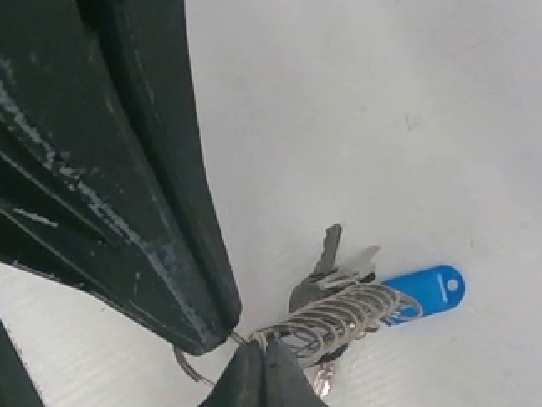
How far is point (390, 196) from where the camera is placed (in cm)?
32.7

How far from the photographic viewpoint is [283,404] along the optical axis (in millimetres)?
101

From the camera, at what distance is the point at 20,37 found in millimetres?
80

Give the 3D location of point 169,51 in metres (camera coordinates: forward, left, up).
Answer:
(0.106, 0.016, 0.024)

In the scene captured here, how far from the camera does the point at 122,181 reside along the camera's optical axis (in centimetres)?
10.5

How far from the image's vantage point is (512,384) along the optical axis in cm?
31.1

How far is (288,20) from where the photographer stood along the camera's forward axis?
1.124ft

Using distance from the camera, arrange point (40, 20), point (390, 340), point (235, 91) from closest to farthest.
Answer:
point (40, 20)
point (390, 340)
point (235, 91)

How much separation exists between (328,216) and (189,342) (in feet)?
0.632

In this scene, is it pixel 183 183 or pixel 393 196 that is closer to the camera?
pixel 183 183

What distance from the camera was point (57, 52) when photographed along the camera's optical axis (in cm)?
8.6

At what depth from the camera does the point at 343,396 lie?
1.019 ft

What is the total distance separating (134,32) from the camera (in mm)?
97

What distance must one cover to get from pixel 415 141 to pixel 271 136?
0.072 m

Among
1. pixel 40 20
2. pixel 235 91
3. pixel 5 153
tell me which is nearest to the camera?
pixel 40 20

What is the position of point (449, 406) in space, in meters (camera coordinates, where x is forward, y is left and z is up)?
(0.310, -0.087, -0.099)

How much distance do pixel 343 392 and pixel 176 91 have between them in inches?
9.25

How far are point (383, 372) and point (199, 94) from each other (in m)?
0.166

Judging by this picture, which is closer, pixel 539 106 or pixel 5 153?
pixel 5 153

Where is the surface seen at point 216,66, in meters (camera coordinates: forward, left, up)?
(0.339, 0.027, 0.068)

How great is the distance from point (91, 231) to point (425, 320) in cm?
22.9

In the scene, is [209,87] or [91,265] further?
[209,87]

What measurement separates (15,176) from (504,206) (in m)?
0.265
